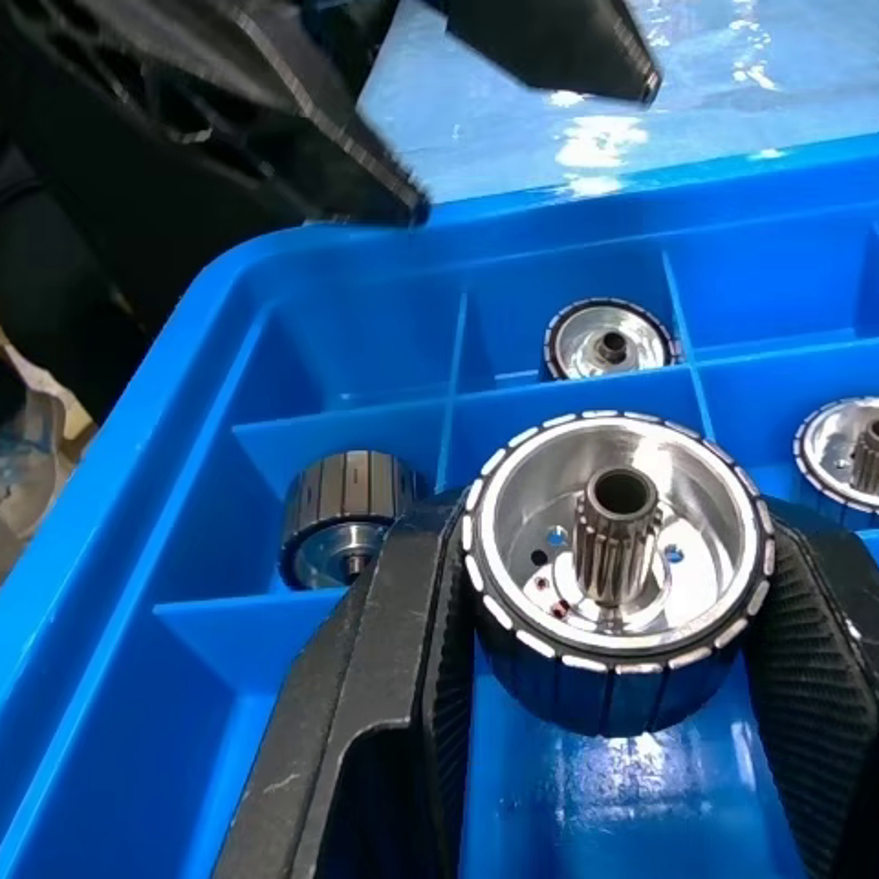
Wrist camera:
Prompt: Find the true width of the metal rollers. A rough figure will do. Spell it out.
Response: Thirty-two millimetres

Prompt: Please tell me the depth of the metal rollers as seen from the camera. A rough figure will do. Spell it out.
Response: Seventy-six millimetres

